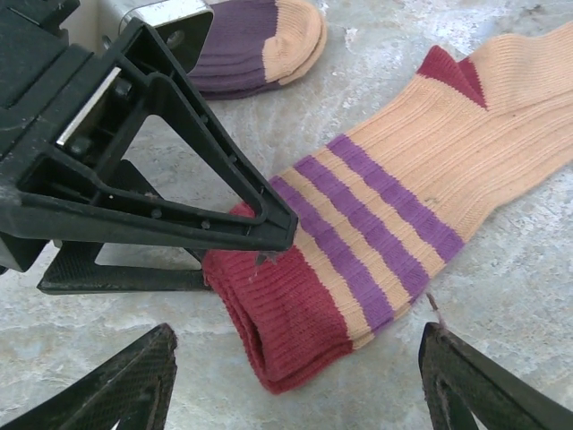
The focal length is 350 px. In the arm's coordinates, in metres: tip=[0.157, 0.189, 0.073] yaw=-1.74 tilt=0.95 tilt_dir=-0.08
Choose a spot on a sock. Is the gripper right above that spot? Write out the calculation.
Sock: at (389, 201)
Where the gripper would land: (315, 363)
Gap right in the image ≈ 0.040 m
Gap up in the image ≈ 0.075 m
Image right, in the arm's axes = (cos(yaw), sin(yaw)) = (cos(-1.74), sin(-1.74)) = (-0.168, -0.986)
Image up, in the arm's axes = (-sin(yaw), cos(yaw)) = (0.986, -0.168)
Move = gap right × image right + gap up × image up = 0.040 × (-0.168, -0.986) + 0.075 × (0.986, -0.168) = (0.067, -0.052) m
Target = tip + move = (0.157, 0.189) + (0.067, -0.052) = (0.224, 0.137) m
Distance to move = √(0.067² + (-0.052)²) = 0.085 m
Lined up (within 0.02 m)? 0.085 ≥ 0.02, so no
